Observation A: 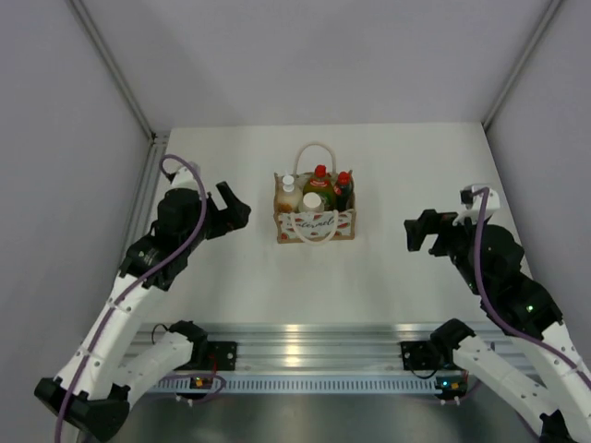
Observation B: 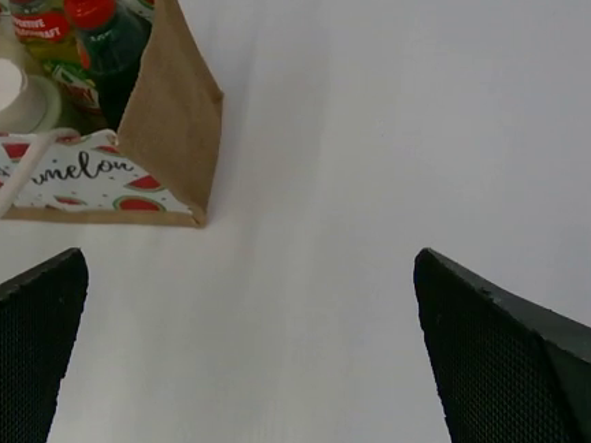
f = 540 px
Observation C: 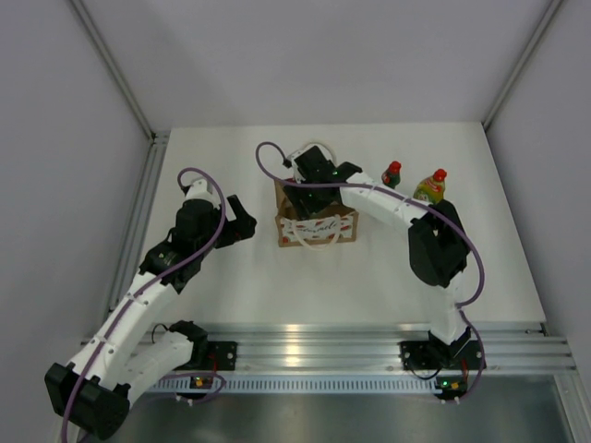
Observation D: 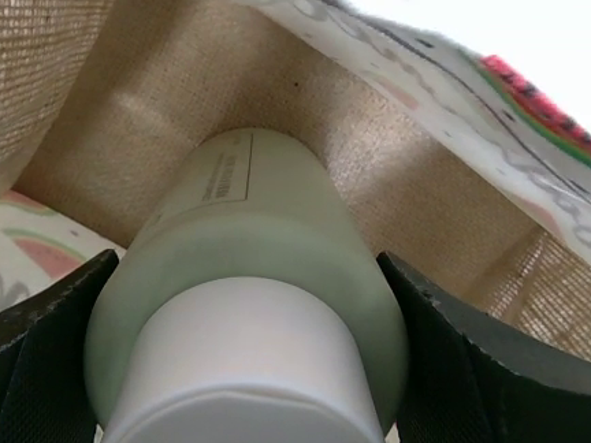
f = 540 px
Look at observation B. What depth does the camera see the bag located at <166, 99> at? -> Relative to the camera, the bag located at <166, 99> sits at a depth of 376 mm.
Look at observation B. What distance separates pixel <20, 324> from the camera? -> The camera depth at pixel <20, 324> is 105 mm.
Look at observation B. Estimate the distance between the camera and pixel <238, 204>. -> The depth of pixel <238, 204> is 469 mm.
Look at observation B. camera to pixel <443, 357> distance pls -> The camera is separated from pixel <443, 357> by 129 mm.
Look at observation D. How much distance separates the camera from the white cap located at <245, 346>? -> The white cap located at <245, 346> appears at a camera distance of 92 mm.
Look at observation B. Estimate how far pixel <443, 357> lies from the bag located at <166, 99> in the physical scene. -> The distance of the bag located at <166, 99> from pixel <443, 357> is about 303 mm.
